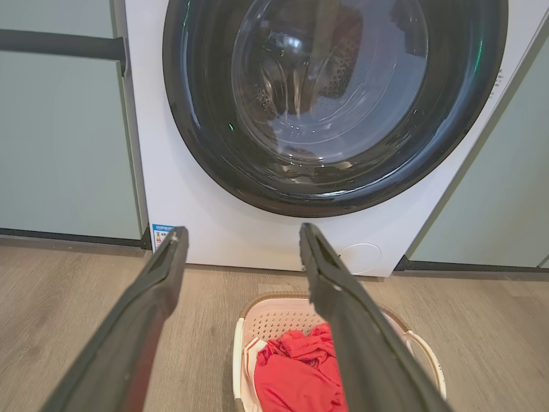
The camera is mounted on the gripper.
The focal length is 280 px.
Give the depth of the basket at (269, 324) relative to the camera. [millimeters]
517 millimeters.
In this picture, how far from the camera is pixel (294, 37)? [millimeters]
410 millimeters.
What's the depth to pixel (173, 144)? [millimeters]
475 millimeters.
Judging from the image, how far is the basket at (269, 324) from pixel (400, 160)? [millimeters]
372 millimeters.
